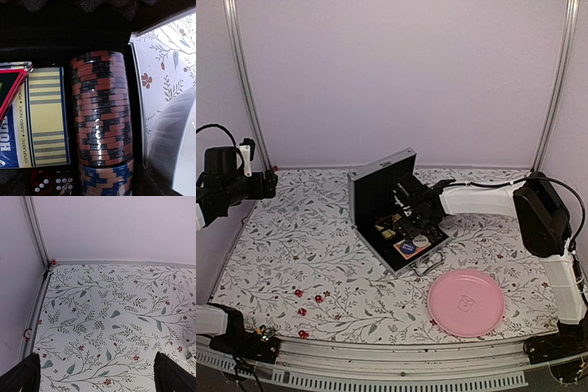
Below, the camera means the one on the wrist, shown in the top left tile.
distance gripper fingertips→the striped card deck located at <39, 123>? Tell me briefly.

The distance from the fingertips to the striped card deck located at <39, 123> is 1.9 inches.

